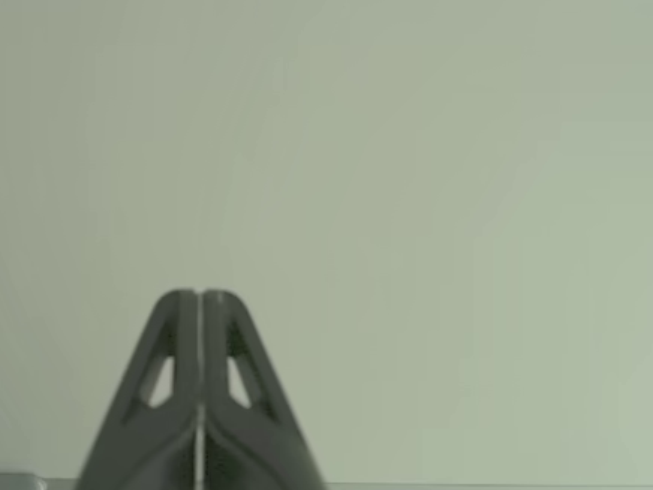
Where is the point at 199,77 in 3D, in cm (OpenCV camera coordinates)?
(-9.8, -13.1, 56.5)

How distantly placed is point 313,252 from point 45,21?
298mm

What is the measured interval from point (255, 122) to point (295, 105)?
35mm

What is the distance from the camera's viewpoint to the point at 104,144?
1.931 feet

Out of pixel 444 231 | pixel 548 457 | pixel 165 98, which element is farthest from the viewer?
pixel 548 457

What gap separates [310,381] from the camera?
746mm

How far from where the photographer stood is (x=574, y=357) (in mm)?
742

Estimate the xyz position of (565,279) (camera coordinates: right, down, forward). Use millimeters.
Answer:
(203, 31, 688)

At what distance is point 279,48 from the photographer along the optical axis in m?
0.56

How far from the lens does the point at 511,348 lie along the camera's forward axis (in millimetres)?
736

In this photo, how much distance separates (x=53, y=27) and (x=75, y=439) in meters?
0.46

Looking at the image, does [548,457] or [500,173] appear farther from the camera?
[548,457]

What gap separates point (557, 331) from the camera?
72.2cm

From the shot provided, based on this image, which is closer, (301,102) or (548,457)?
(301,102)

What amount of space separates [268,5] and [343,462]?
50.1 cm

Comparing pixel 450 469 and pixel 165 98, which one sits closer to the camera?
pixel 165 98

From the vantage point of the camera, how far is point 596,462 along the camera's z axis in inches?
32.50

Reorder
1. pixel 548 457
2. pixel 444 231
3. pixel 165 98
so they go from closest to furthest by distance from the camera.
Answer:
pixel 165 98
pixel 444 231
pixel 548 457

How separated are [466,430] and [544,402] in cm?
8.2

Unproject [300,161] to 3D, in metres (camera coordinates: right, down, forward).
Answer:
(-0.023, -0.069, 0.612)

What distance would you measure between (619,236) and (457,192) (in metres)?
0.14

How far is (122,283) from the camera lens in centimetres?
66.7

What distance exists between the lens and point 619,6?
556mm
